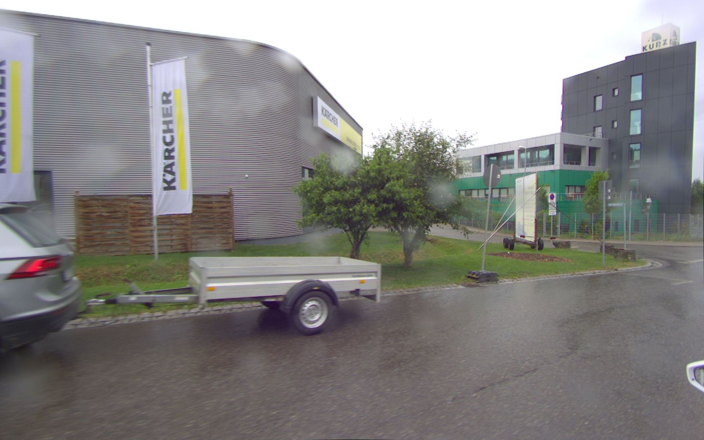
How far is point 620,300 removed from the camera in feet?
23.1

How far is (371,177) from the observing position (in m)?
9.10

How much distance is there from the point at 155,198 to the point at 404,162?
6893 mm

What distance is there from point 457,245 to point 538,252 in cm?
810

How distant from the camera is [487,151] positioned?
2048 inches

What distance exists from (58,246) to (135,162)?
11.2m

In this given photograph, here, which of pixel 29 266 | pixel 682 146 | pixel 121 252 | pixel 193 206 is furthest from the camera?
pixel 682 146

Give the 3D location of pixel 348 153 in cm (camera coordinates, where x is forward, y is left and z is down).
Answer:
(881, 14, -164)

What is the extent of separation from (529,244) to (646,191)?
34584mm

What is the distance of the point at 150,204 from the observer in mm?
11451

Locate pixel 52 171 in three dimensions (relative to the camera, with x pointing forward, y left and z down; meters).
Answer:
(12.49, 10.44, -1.69)

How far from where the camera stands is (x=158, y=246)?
38.1ft

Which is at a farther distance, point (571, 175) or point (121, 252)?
point (571, 175)

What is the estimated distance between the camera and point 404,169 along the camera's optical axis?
992cm

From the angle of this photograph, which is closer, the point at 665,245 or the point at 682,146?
the point at 665,245

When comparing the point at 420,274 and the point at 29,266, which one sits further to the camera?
the point at 420,274

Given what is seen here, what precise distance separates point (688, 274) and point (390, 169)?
30.8 feet

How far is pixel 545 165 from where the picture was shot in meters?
44.2

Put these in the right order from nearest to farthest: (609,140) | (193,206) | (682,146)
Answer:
(193,206)
(682,146)
(609,140)

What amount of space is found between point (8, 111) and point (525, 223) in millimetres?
21508

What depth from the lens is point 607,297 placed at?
7.25m

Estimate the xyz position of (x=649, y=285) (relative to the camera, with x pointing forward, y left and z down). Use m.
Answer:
(8.77, -7.16, 1.47)

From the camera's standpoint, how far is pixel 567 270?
37.2 feet
